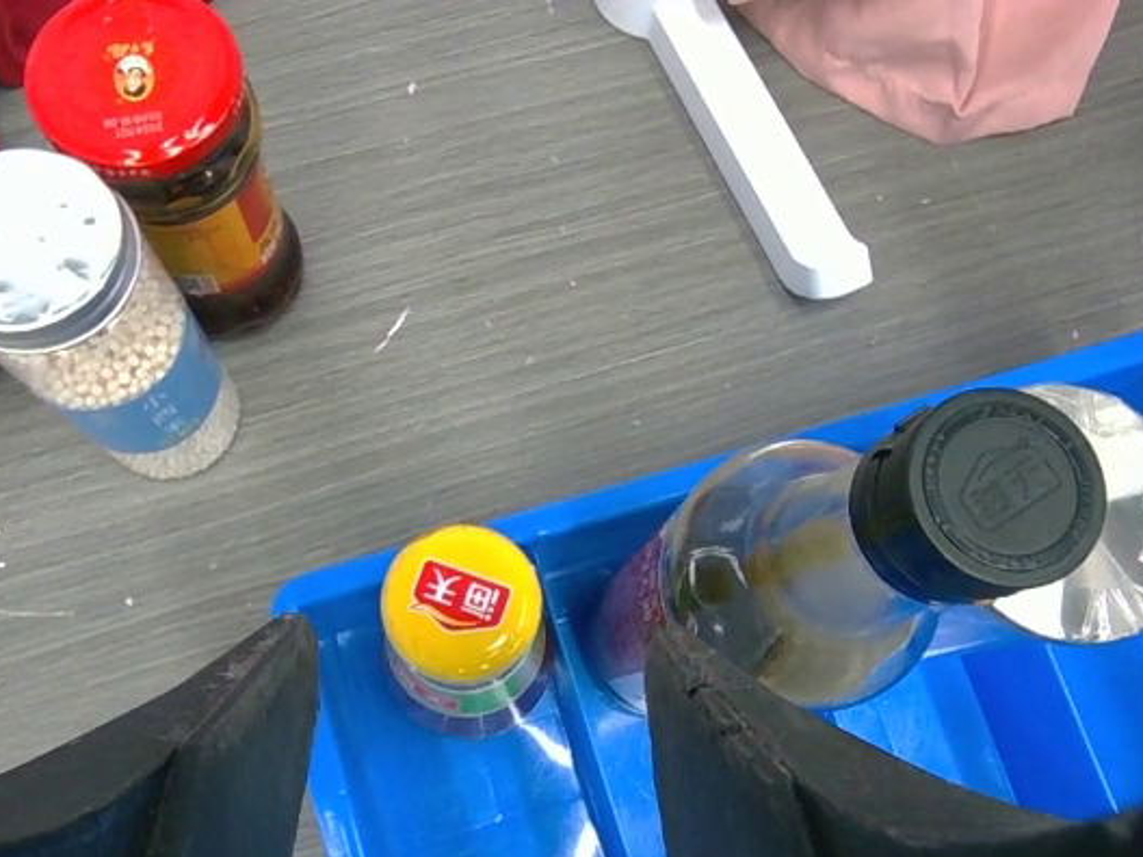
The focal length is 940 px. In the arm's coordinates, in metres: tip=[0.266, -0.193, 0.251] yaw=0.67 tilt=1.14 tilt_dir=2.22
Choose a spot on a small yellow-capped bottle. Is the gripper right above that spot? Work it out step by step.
Small yellow-capped bottle: at (457, 596)
Where the gripper would land: (468, 669)
Offset right in the image: about -0.003 m
Offset up in the image: about 0.014 m
Image right, in the arm's axes = (cos(yaw), sin(yaw)) = (cos(0.67), sin(0.67)) = (0.784, 0.621)
Image up, in the arm's axes = (-sin(yaw), cos(yaw)) = (-0.621, 0.784)
Move = offset right * image right + offset up * image up = -0.003 * (0.784, 0.621) + 0.014 * (-0.621, 0.784) = (-0.011, 0.009) m
New position = tip + move = (0.266, -0.193) + (-0.011, 0.009) = (0.255, -0.184) m
Length of the move = sqrt((-0.011)^2 + 0.009^2) = 0.014 m
Lined up (within 0.02 m)? 0.014 < 0.02, so yes
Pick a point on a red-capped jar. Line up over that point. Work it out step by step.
Red-capped jar: at (139, 91)
Where the gripper would land: (468, 669)
Offset right in the image: about -0.100 m
Offset up in the image: about 0.178 m
Image right, in the arm's axes = (cos(yaw), sin(yaw)) = (cos(0.67), sin(0.67)) = (0.784, 0.621)
Image up, in the arm's axes = (-sin(yaw), cos(yaw)) = (-0.621, 0.784)
Move = offset right * image right + offset up * image up = -0.100 * (0.784, 0.621) + 0.178 * (-0.621, 0.784) = (-0.189, 0.077) m
New position = tip + move = (0.266, -0.193) + (-0.189, 0.077) = (0.077, -0.116) m
Length of the move = sqrt((-0.189)^2 + 0.077^2) = 0.204 m
Lined up before moving (within 0.02 m)? 0.204 >= 0.02, so no
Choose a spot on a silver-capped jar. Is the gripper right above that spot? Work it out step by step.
Silver-capped jar: at (44, 280)
Where the gripper would land: (468, 669)
Offset right in the image: about -0.116 m
Offset up in the image: about 0.108 m
Image right, in the arm's axes = (cos(yaw), sin(yaw)) = (cos(0.67), sin(0.67)) = (0.784, 0.621)
Image up, in the arm's axes = (-sin(yaw), cos(yaw)) = (-0.621, 0.784)
Move = offset right * image right + offset up * image up = -0.116 * (0.784, 0.621) + 0.108 * (-0.621, 0.784) = (-0.158, 0.013) m
New position = tip + move = (0.266, -0.193) + (-0.158, 0.013) = (0.108, -0.180) m
Length of the move = sqrt((-0.158)^2 + 0.013^2) = 0.159 m
Lined up (within 0.02 m)? 0.159 >= 0.02, so no
